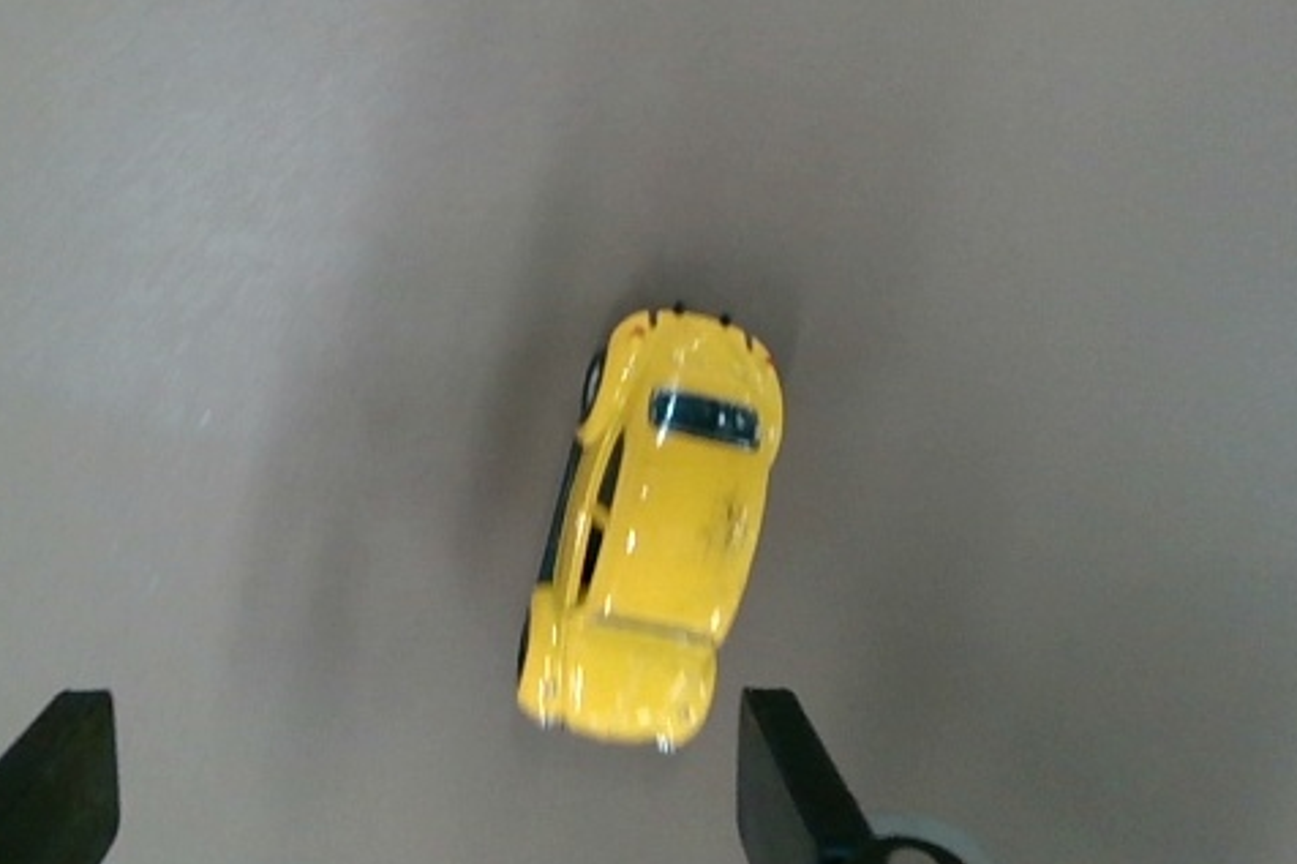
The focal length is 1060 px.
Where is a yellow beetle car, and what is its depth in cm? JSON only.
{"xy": [660, 511], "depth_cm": 23.3}
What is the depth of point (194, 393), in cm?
26.0
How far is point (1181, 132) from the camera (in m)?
0.271
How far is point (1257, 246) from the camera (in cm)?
27.5
